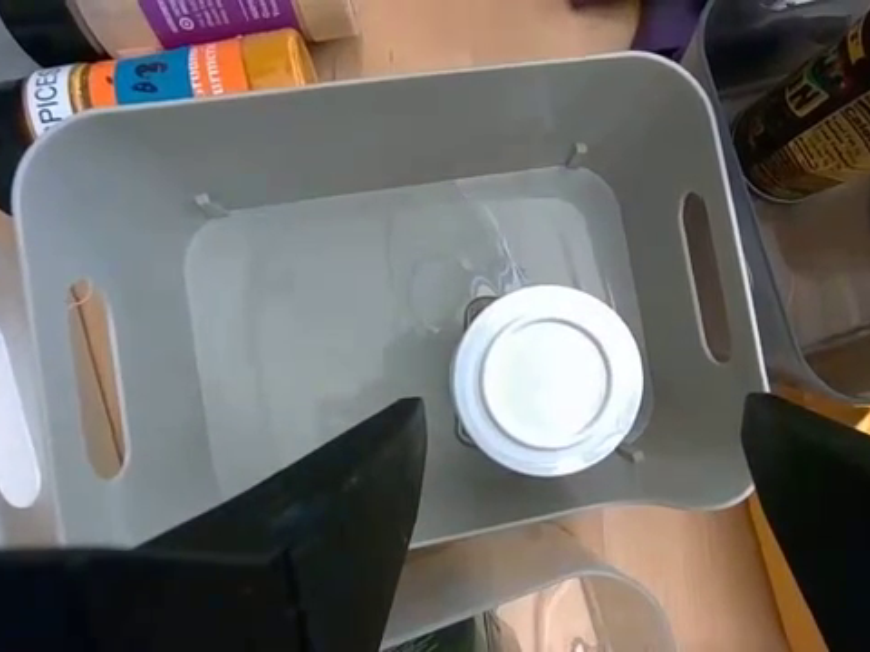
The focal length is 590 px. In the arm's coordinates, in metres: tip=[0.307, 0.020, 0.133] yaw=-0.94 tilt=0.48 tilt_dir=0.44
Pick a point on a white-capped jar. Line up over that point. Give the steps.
White-capped jar: at (546, 379)
Spot straight below the gripper: (555, 417)
Gap right in the picture ~ -0.002 m
Gap up in the picture ~ 0.009 m
Picture right, in the arm's axes = (cos(yaw), sin(yaw)) = (cos(-0.94), sin(-0.94)) = (0.590, -0.808)
Picture up, in the arm's axes = (-sin(yaw), cos(yaw)) = (0.808, 0.590)
Move = gap right * picture right + gap up * picture up = -0.002 * (0.590, -0.808) + 0.009 * (0.808, 0.590) = (0.006, 0.007) m
Target = tip + move = (0.307, 0.020) + (0.006, 0.007) = (0.313, 0.027) m
Distance to move = sqrt(0.006**2 + 0.007**2) = 0.009 m
Lined up before moving (within 0.02 m)? 0.009 < 0.02, so yes
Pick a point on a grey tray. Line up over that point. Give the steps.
Grey tray: at (111, 200)
Spot straight below the gripper: (555, 417)
Gap right in the picture ~ -0.131 m
Gap up in the picture ~ 0.065 m
Picture right, in the arm's axes = (cos(yaw), sin(yaw)) = (cos(-0.94), sin(-0.94)) = (0.590, -0.808)
Picture up, in the arm's axes = (-sin(yaw), cos(yaw)) = (0.808, 0.590)
Move = gap right * picture right + gap up * picture up = -0.131 * (0.590, -0.808) + 0.065 * (0.808, 0.590) = (-0.025, 0.144) m
Target = tip + move = (0.307, 0.020) + (-0.025, 0.144) = (0.282, 0.164) m
Distance to move = sqrt((-0.025)**2 + 0.144**2) = 0.146 m
Lined up before moving (within 0.02 m)? 0.146 >= 0.02, so no
